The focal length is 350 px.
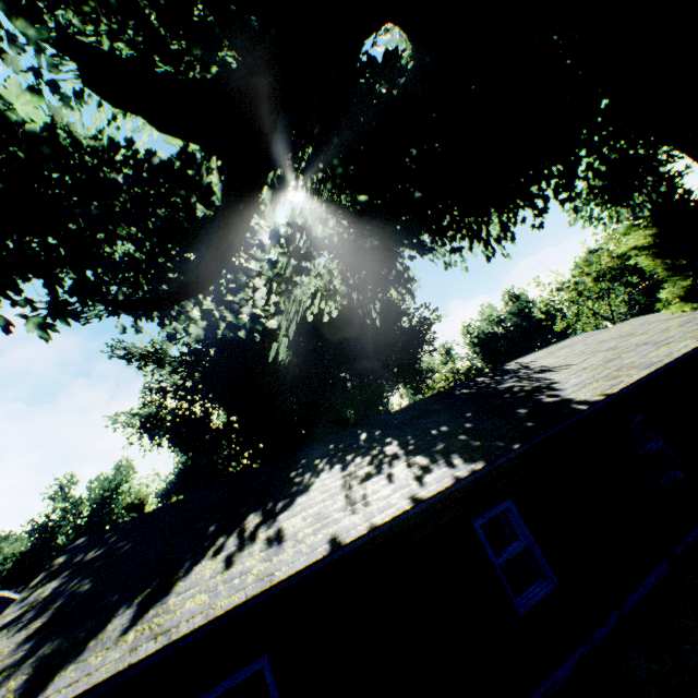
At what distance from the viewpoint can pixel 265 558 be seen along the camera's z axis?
4895 mm

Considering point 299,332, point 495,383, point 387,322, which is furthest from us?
point 299,332

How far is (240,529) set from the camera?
6.25 meters

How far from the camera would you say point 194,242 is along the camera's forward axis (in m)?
4.55

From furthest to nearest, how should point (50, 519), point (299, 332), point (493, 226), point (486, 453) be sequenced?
point (50, 519) → point (299, 332) → point (493, 226) → point (486, 453)

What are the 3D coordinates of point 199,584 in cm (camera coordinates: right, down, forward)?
(-206, 323, 479)

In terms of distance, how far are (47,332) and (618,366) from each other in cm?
1254

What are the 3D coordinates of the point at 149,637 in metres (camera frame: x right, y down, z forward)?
(-2.25, 3.26, 3.95)

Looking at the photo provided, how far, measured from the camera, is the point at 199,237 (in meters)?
4.54

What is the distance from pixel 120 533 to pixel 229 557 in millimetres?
4917

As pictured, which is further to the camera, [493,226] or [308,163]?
[493,226]

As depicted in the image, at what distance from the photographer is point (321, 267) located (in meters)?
14.7

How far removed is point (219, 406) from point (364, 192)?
63.3ft

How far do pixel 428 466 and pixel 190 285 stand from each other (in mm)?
4980

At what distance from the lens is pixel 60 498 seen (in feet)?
221

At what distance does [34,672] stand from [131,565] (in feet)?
7.31

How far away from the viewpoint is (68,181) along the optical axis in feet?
29.3

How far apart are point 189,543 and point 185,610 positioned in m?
2.31

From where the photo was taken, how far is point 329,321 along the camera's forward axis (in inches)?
969

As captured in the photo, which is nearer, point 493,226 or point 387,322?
point 493,226

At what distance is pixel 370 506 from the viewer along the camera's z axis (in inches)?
216

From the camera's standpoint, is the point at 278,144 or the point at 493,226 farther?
the point at 493,226

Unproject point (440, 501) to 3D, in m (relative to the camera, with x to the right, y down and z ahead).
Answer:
(1.72, 2.87, 6.59)
